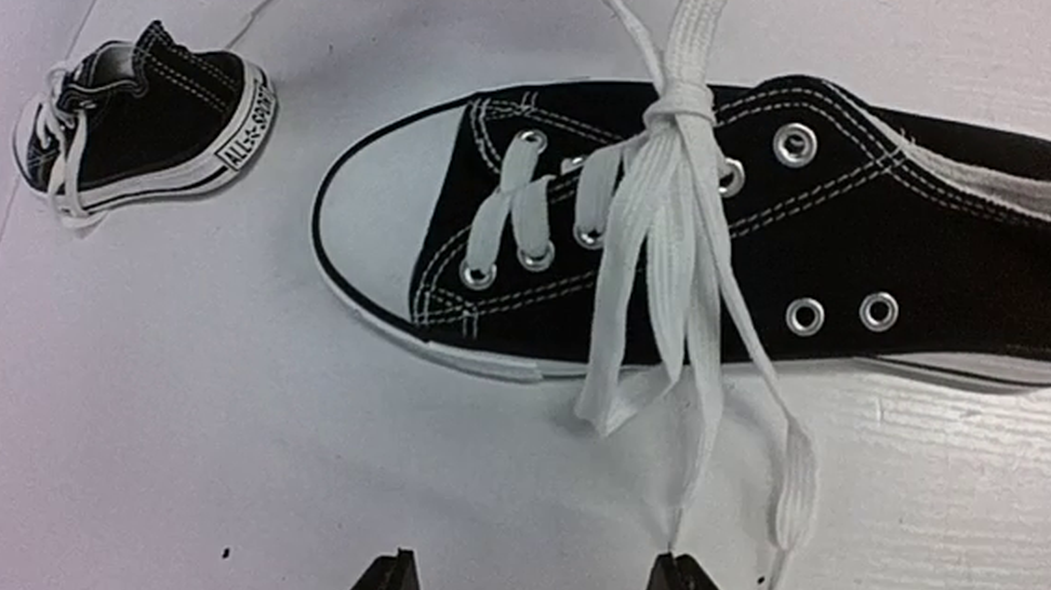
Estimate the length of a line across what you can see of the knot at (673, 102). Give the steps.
Actual size ~ 1.3 cm
Edge pixels: (652, 104), (712, 101)
Apparent size = sqrt((712 - 652)**2 + (104 - 101)**2) = 60 px
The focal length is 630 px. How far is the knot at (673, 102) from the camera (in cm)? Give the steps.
Distance = focal length * actual size / apparent size = 630 * 1.3 / 60 = 13.7 cm
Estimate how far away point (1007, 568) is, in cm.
12.7
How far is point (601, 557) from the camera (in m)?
0.17
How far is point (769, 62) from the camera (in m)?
0.19
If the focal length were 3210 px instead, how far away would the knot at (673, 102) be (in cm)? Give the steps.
Distance = focal length * actual size / apparent size = 3210 * 1.3 / 60 = 69.5 cm
